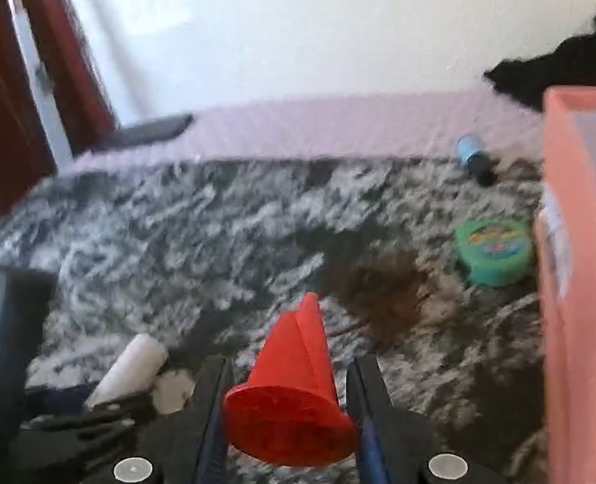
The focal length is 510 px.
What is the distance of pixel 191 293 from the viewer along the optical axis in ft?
1.380

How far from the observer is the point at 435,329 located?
0.327 m

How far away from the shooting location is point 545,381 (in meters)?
0.271

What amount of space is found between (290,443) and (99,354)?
12.62 inches

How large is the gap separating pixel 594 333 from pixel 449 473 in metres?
0.150

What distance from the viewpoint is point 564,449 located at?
8.00 inches

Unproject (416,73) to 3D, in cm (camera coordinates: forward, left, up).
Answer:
(71.6, -17.6, 25.0)

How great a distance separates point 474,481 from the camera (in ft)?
0.238

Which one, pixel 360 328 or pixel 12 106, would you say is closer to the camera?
pixel 360 328

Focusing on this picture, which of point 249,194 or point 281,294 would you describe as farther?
point 249,194

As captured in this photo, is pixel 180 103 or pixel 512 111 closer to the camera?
pixel 512 111

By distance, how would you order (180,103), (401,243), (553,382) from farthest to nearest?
1. (180,103)
2. (401,243)
3. (553,382)

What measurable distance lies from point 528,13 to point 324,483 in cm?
62.1

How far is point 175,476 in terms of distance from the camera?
0.257 feet

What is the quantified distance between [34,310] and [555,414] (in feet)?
0.865

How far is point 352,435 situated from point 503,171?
0.407 m

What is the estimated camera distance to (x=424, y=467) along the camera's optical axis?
0.078m

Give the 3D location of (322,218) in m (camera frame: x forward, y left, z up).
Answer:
(0.461, -0.022, 0.022)

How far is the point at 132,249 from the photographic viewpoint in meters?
0.498

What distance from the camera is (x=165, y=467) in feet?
0.263

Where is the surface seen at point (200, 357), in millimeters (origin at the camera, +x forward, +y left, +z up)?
(358, 70, -83)

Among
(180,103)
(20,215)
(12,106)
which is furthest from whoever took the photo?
(12,106)

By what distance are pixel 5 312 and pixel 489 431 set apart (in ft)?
0.831
